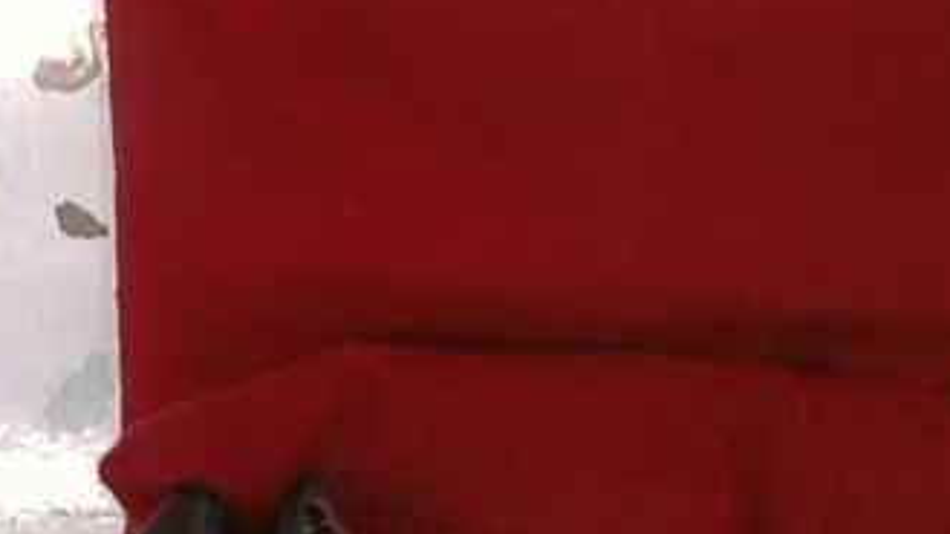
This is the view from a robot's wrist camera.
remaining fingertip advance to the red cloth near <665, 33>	5.2 cm
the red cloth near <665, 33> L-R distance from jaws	right 5.7 cm
